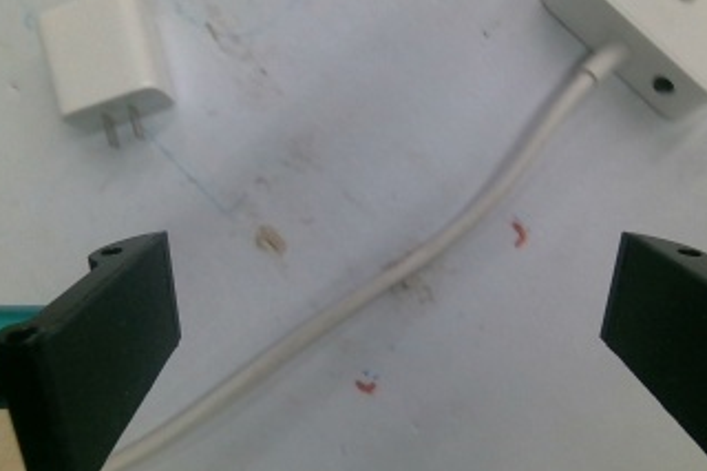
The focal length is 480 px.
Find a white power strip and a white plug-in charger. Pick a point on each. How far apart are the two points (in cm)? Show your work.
White power strip: pixel (703, 32), depth ~ 18.5 cm
White plug-in charger: pixel (100, 43), depth ~ 20.7 cm
Gap in the image plane ~ 24.6 cm
Depth gap = 20.7 - 18.5 = 2.2 cm
Total distance = sqrt(gap in the image plane**2 + depth gap**2) = sqrt(24.6**2 + 2.2**2) = 24.7 cm
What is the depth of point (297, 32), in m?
0.23
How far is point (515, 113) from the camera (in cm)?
21.8
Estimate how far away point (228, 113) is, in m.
0.23
